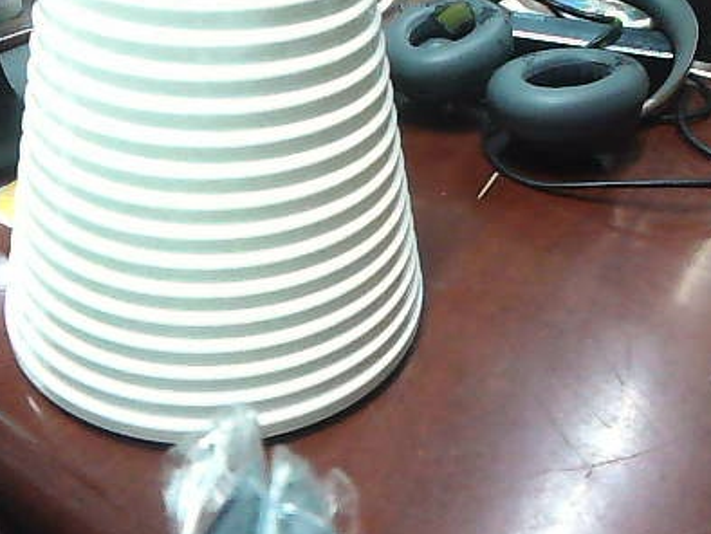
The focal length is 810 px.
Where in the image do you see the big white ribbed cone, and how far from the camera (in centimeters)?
[215, 74], 23.3 cm
